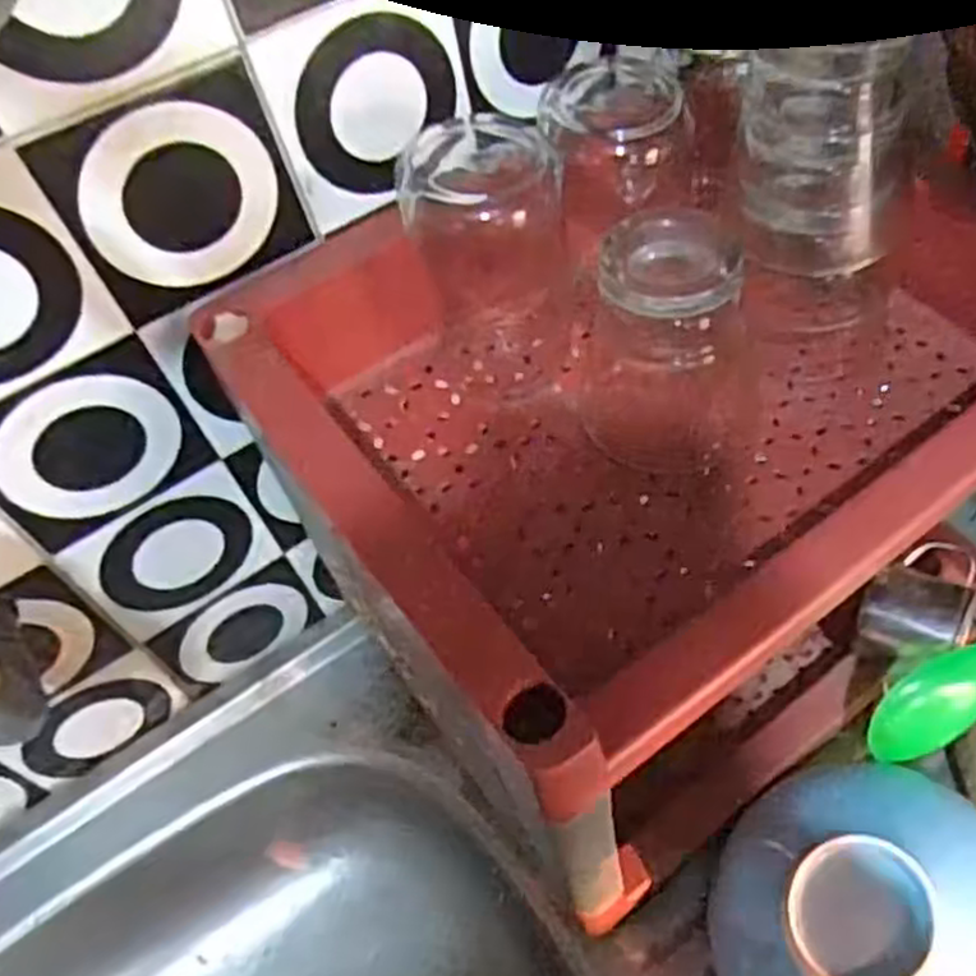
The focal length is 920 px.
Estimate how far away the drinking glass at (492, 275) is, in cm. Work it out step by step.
Opposite edges: (478, 113), (498, 403)
Actual size ≈ 14.8 cm
Apparent size = √((498 − 478)² + (403 − 113)²) = 291 px
Depth = focal length × actual size ÷ apparent size = 920 × 14.8 ÷ 291 = 46.8 cm
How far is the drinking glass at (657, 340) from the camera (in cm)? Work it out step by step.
Opposite edges: (667, 208), (667, 474)
Actual size ≈ 12.7 cm
Apparent size = 474 − 208 = 266 px
Depth = focal length × actual size ÷ apparent size = 920 × 12.7 ÷ 266 = 43.9 cm
